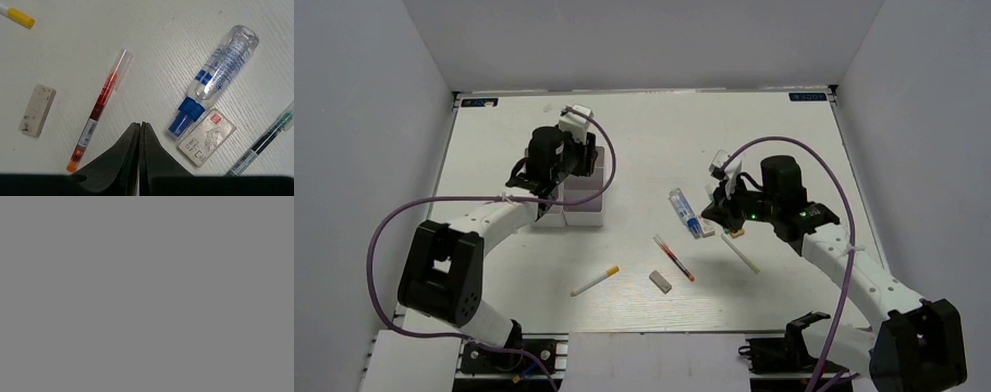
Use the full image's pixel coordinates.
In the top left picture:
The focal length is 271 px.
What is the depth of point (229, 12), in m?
0.302
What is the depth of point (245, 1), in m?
0.303
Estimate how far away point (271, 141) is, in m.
0.271
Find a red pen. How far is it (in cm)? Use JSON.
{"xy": [98, 110], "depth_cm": 28.7}
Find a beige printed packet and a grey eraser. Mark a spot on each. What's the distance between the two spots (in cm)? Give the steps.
Beige printed packet: at (207, 137), depth ≈ 26.5 cm
Grey eraser: at (38, 110), depth ≈ 28.7 cm
Difference across the image ≈ 17.7 cm
Depth difference = 28.7 − 26.5 = 2.2 cm
Total distance = √(difference across the image² + depth difference²) = √(17.7² + 2.2²) = 17.8 cm
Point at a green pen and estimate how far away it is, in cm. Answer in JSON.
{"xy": [271, 134], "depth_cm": 27.1}
